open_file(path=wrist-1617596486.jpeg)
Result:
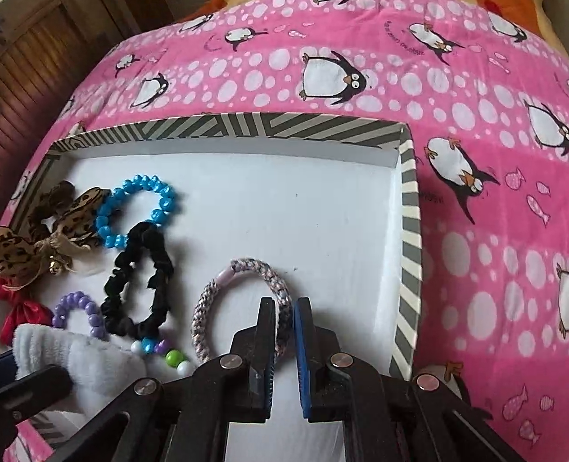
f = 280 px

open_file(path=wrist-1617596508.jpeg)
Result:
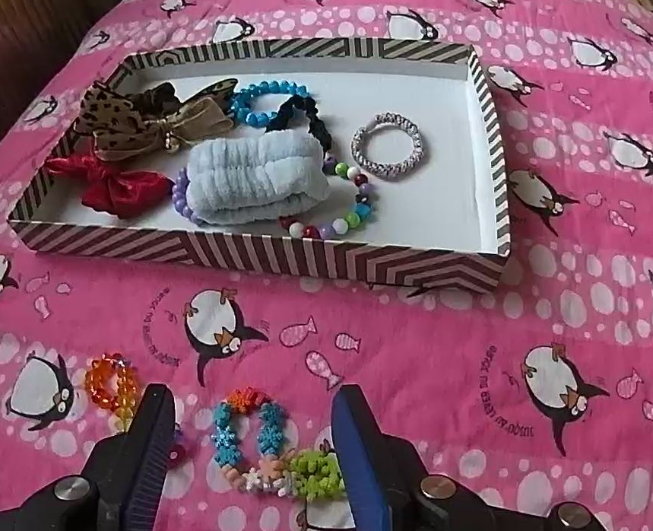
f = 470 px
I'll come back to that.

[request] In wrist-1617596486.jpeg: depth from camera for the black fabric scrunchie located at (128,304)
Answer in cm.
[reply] 14.8
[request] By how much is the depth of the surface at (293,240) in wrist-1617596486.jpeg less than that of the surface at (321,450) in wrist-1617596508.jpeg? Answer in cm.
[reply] 6.5
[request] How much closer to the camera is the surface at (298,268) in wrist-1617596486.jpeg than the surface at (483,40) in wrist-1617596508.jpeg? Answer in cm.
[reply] 27.4
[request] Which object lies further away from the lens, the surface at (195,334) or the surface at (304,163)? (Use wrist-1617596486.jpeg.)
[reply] surface at (304,163)
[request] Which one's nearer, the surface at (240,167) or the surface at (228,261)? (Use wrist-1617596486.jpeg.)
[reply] surface at (228,261)
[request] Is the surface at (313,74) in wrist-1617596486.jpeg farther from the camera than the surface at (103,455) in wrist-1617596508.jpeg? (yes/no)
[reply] Yes
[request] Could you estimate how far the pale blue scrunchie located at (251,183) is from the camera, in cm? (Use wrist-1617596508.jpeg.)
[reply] 26.9
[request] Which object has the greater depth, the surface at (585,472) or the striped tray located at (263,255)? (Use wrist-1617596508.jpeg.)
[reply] striped tray located at (263,255)
